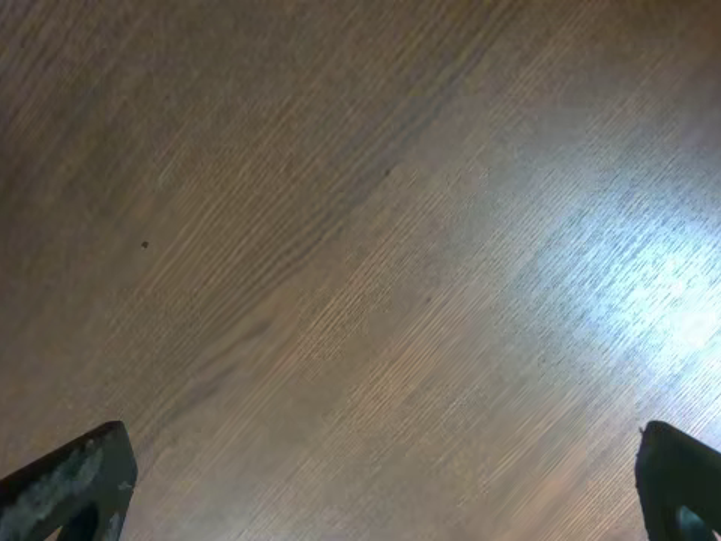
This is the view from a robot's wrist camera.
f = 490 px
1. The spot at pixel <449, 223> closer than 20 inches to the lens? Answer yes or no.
yes
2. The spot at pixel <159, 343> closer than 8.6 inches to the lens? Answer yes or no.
no
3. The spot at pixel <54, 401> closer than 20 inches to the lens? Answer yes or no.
yes
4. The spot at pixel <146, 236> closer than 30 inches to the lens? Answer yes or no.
yes
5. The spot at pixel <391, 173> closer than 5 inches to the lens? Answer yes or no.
no
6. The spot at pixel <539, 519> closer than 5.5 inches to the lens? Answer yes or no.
no
